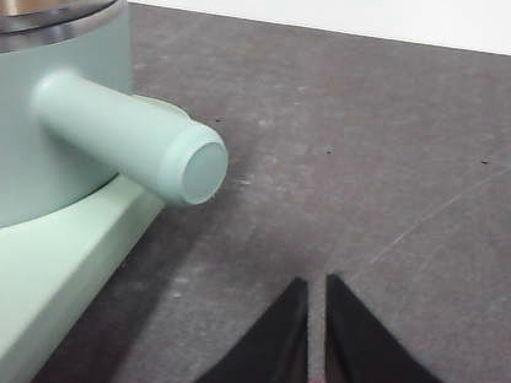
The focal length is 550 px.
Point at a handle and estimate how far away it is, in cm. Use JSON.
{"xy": [170, 152], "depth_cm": 19.3}
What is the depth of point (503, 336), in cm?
29.3
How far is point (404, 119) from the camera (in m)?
0.514
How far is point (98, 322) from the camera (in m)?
0.278
